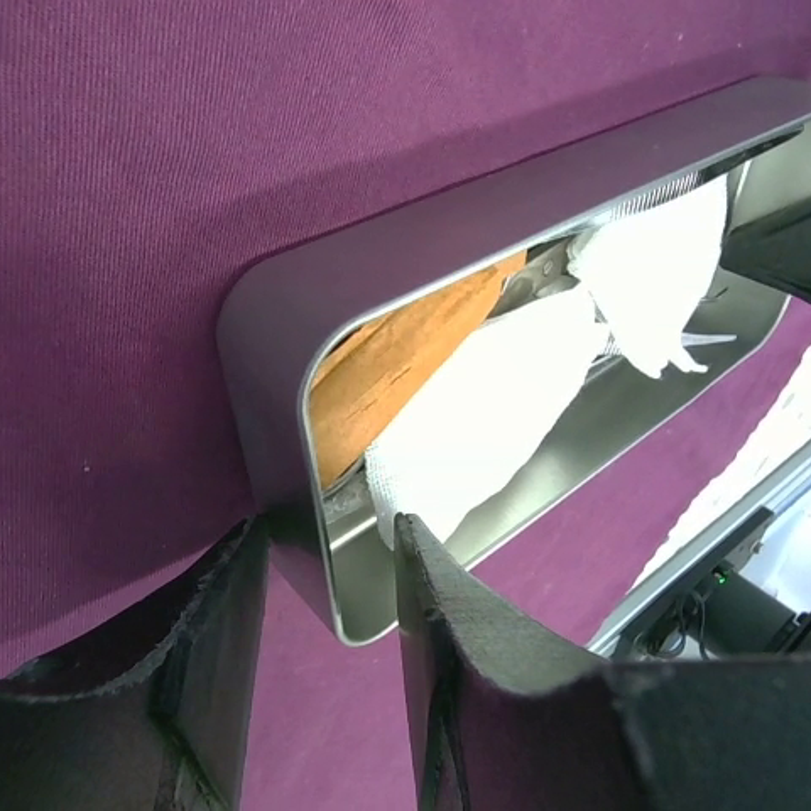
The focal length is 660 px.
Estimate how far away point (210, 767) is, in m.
0.084
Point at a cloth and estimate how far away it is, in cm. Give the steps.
Position in the image: (468, 429)
Edges: (378, 528), (589, 299)
Apparent size = √((589 − 378)² + (528 − 299)²) = 311 px
True size ≈ 7.9 cm
Depth = focal length × true size / apparent size = 660 × 7.9 / 311 = 16.8 cm
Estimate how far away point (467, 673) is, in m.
0.066
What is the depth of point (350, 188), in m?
0.124
